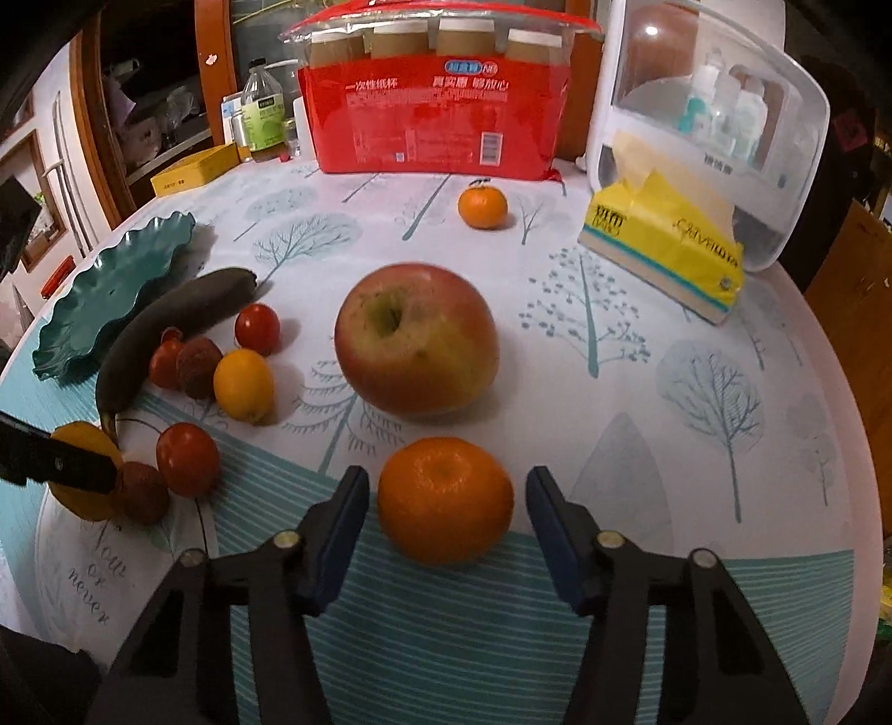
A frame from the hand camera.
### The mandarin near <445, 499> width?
Something like 4.5 cm.

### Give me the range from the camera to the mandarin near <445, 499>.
Roughly 9.7 cm.

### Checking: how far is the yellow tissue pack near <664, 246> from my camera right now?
Its depth is about 19.6 cm.

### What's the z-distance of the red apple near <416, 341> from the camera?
It's about 11.4 cm away.

